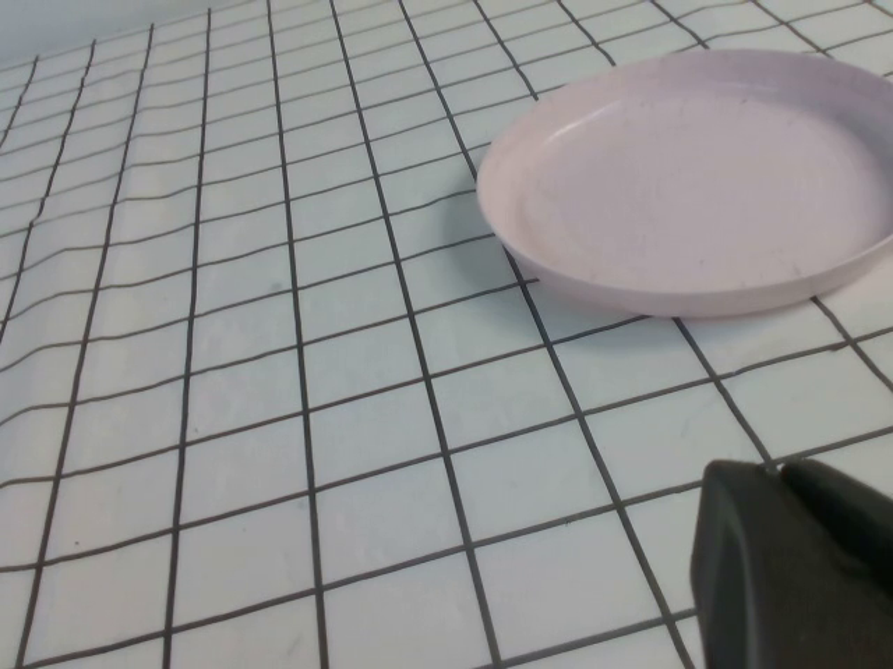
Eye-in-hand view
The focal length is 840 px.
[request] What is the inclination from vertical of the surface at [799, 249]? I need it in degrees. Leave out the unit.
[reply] 89
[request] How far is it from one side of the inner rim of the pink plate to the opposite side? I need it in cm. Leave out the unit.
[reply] 17
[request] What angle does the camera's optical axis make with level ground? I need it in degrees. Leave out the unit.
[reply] 42
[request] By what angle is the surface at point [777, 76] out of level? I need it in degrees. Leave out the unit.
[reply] 46
